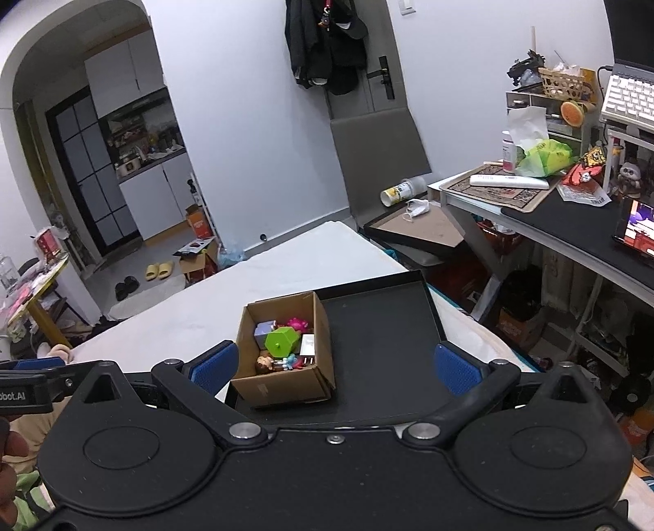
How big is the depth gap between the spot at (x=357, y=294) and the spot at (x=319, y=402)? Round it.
0.2m
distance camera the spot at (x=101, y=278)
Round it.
2.2m
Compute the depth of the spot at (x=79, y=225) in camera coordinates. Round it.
2.4m
